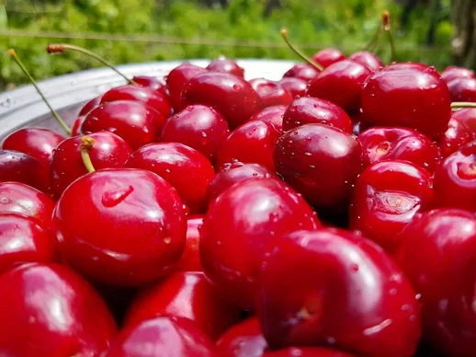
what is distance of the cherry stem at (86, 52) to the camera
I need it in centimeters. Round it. around 21 cm
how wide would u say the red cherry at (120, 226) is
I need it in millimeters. around 23 mm
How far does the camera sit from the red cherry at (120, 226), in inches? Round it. around 5 in
